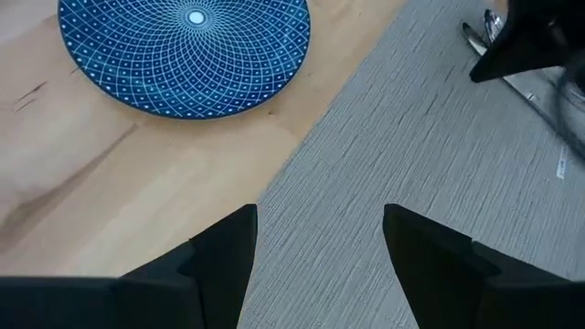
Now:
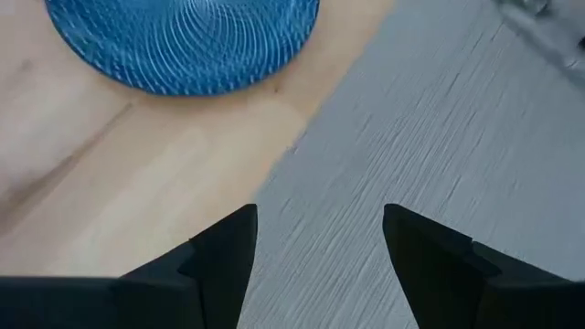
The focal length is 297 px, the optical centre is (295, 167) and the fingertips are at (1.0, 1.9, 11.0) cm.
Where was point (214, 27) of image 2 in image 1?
[214, 55]
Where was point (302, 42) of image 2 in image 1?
[294, 70]
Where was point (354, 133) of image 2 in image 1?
[341, 153]
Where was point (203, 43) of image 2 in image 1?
[204, 69]
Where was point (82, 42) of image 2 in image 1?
[93, 65]
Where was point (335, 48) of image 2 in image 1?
[324, 76]
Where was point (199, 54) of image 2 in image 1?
[200, 79]
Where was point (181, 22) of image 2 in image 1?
[184, 49]
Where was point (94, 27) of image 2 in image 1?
[104, 52]
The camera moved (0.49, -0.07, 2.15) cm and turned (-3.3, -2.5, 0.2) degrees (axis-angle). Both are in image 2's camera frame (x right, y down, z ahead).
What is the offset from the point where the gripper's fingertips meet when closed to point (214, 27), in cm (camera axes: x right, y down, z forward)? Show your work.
Match in image 1: (214, 55)
Lens distortion: small
Without the rotation = (214, 55) rotated by (3.3, 2.5, -0.2) degrees = (226, 37)
Disparity in x = 226 - 214 = 12 px
Pixels from centre = 226 - 295 = -69 px
Depth = (focal length × move right - pixels from centre × move ahead) / disparity = (297 × 0.49 - (-69) × 2.15) / 12 = (145.53 - (-148.35)) / 12 = 293.88 / 12 = 24.5 cm
Right of the camera = (x - centre x) × depth / focal length = (214 - 295) × 24.5 / 297 = -6.7 cm
Down from the camera = (y - centre y) × depth / focal length = (27 - 167) × 24.5 / 297 = -11.5 cm
From the fingertips = (right, down, depth) - fingertips = (-6.7, -11.5, 24.5) - (1.0, 1.9, 11.0) = (-7.7, -13.4, 13.5) cm
Between the fingers? no
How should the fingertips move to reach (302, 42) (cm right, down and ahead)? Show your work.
Match in image 1: (294, 70)
Lens distortion: small
Without the rotation = (294, 70) rotated by (3.3, 2.5, -0.2) degrees = (307, 51)
Disparity in y = 51 - 42 = 9 px, too small to triangulate
Estimated depth ≈ 25.3 cm
Right of the camera = (x - centre x) × depth / focal length = (302 - 295) × 25.3 / 297 = 0.6 cm
Down from the camera = (y - centre y) × depth / focal length = (42 - 167) × 25.3 / 297 = -10.6 cm
From the fingertips = (right, down, depth) - fingertips = (0.6, -10.6, 25.3) - (1.0, 1.9, 11.0) = (-0.4, -12.5, 14.3) cm
Between the fingers? no
